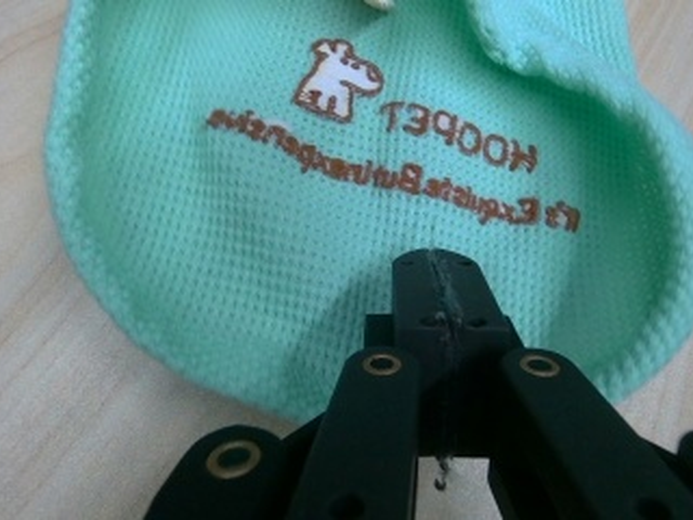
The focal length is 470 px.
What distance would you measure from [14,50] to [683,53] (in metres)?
0.20

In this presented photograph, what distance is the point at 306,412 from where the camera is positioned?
0.285ft

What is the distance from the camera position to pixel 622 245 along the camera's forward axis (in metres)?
0.10

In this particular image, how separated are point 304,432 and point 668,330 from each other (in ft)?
0.24

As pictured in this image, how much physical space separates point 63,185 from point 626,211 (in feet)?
0.38

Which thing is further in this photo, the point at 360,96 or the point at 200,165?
the point at 360,96

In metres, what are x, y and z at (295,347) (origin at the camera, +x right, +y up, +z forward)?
(-0.009, -0.017, 0.091)

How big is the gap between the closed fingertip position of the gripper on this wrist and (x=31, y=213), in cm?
9.5

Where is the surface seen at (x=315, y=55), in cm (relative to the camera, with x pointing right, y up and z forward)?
(-0.7, 4.6, 10.6)

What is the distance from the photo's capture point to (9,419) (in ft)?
0.34

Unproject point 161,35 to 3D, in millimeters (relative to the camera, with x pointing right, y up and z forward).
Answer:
(-39, 48, 103)

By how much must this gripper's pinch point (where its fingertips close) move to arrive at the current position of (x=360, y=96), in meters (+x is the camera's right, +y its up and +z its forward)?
(-0.016, 0.049, 0.008)

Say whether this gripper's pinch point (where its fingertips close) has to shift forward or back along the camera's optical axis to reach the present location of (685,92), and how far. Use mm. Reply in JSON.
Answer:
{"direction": "forward", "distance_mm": 26}

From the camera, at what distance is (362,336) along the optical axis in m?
0.09

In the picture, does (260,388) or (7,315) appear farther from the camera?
(7,315)

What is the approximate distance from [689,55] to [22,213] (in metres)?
0.20

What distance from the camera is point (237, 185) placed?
3.79 inches

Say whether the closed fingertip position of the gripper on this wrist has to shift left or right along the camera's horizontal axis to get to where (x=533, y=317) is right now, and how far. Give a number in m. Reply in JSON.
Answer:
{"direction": "right", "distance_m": 0.019}

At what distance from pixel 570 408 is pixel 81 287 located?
10.3cm

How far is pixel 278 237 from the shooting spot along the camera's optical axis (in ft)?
0.31

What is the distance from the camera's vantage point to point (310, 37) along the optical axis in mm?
107

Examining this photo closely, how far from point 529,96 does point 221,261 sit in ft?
0.26

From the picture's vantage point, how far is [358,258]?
0.10m

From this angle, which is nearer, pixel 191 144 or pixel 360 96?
pixel 191 144

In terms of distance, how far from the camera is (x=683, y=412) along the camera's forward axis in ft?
0.36
